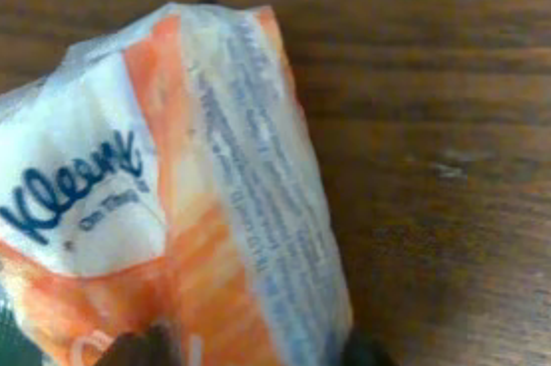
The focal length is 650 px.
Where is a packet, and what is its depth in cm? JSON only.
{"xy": [122, 178], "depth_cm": 8.4}
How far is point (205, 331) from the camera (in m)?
0.08
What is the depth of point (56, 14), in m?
0.11
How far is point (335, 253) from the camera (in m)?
0.09
